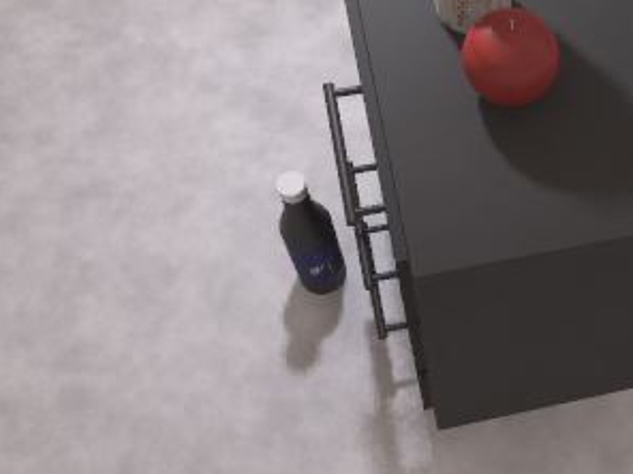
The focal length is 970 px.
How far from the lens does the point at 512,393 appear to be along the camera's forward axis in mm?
1073

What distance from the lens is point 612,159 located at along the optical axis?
2.560ft

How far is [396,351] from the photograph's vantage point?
120.8cm

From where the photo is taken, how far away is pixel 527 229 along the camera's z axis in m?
0.76

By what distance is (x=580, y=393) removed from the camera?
1.12 meters

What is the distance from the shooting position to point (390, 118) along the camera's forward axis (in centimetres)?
82.9

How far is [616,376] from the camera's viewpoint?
108.2 centimetres

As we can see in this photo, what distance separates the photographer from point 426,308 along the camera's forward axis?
818mm
